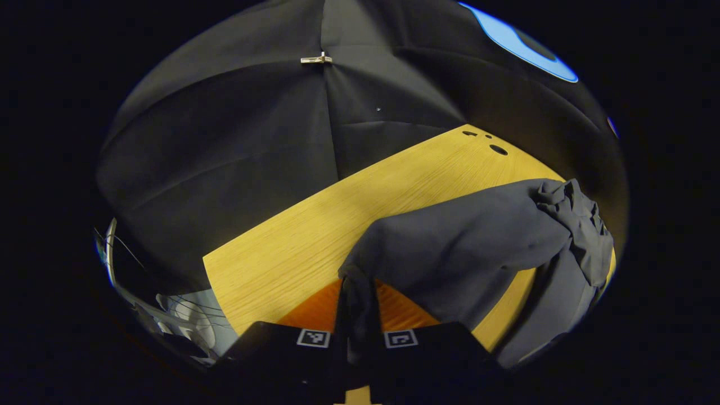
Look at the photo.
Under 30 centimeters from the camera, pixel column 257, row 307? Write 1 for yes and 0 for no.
1
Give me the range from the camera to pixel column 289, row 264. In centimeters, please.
15.9 centimeters
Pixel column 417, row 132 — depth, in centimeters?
52.4 centimeters
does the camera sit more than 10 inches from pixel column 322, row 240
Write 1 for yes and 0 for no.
0
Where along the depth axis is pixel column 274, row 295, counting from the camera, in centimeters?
13.2 centimeters
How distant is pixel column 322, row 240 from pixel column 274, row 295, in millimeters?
81 millimeters
